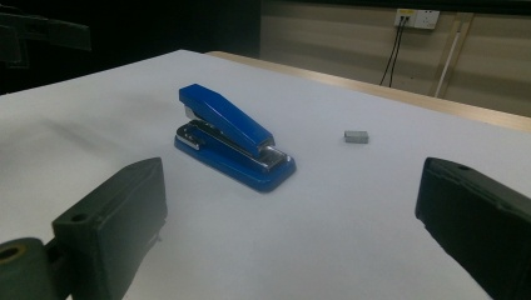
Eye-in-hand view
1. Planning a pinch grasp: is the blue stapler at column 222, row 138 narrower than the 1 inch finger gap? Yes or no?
No
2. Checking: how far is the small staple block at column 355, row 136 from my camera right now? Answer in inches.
11.4 inches
